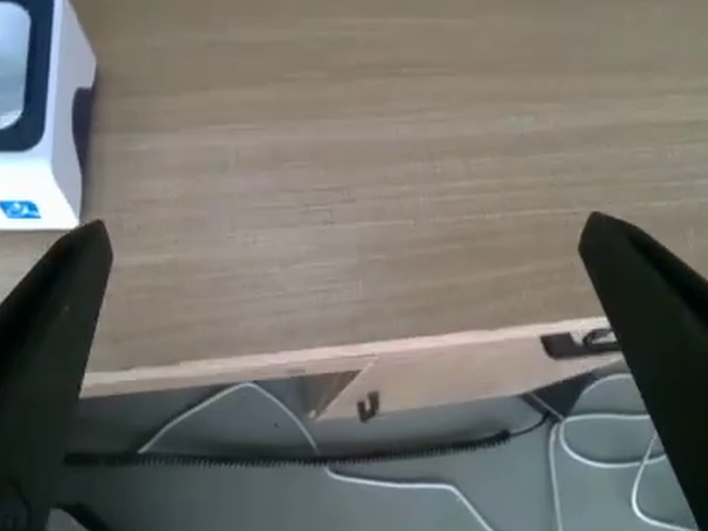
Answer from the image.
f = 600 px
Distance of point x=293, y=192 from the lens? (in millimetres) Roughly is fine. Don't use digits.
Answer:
Three hundred forty-one millimetres.
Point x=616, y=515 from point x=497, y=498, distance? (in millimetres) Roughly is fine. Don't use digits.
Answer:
Two hundred eighteen millimetres.
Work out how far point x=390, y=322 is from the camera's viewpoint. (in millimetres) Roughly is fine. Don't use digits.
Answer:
Three hundred twenty-eight millimetres.
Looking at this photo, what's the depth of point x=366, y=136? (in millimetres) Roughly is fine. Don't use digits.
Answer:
Three hundred sixty-three millimetres.
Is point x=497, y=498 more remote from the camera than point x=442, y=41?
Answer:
Yes.
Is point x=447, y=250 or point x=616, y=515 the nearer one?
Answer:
Point x=447, y=250.
